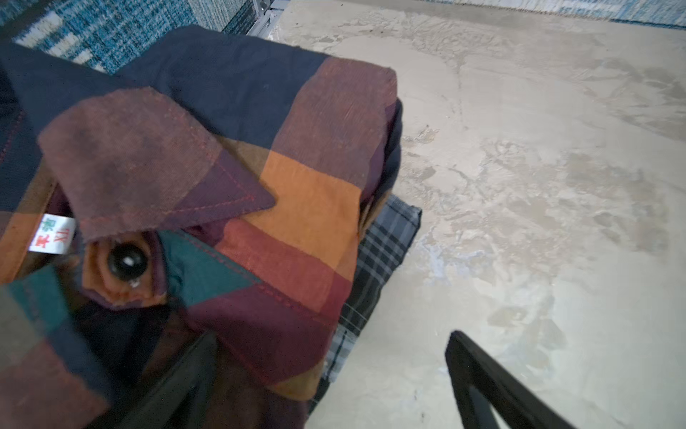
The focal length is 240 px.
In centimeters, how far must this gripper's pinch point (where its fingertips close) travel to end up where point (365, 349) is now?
8.7

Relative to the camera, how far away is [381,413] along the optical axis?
151 millimetres

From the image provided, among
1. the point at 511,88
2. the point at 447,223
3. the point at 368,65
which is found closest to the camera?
the point at 368,65

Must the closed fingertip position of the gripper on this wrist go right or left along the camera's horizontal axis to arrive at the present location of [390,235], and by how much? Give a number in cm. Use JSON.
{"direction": "right", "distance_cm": 3.9}

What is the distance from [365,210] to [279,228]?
39mm

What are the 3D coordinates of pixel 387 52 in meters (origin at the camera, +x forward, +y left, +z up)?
(0.301, -0.074, 0.182)

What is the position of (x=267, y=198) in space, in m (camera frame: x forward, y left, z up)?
(0.105, 0.027, 0.004)

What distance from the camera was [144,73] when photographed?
13.1cm

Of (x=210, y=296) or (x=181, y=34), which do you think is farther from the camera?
(x=181, y=34)

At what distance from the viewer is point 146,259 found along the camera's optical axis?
0.294 ft

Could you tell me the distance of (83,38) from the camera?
217 millimetres

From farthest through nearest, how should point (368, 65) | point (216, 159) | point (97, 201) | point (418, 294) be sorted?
point (418, 294)
point (368, 65)
point (216, 159)
point (97, 201)

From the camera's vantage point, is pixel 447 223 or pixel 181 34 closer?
pixel 181 34

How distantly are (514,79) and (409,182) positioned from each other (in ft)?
0.592

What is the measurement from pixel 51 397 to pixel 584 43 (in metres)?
0.495

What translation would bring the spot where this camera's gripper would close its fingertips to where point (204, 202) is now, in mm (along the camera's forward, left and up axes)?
(4, 50, 53)

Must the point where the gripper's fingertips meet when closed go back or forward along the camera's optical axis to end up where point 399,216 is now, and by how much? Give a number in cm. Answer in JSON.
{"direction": "forward", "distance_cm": 5.7}

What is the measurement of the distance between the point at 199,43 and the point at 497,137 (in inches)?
10.30

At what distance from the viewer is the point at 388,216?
0.150m

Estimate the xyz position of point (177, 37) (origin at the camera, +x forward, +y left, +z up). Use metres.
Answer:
(0.145, 0.092, 0.096)

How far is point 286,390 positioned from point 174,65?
0.159 metres

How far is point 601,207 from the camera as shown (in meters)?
0.199

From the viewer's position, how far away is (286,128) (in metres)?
0.117

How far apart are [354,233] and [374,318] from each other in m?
0.098

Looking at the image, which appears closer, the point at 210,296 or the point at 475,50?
the point at 210,296

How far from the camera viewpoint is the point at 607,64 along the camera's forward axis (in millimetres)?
268

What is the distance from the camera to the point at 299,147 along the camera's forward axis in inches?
4.47
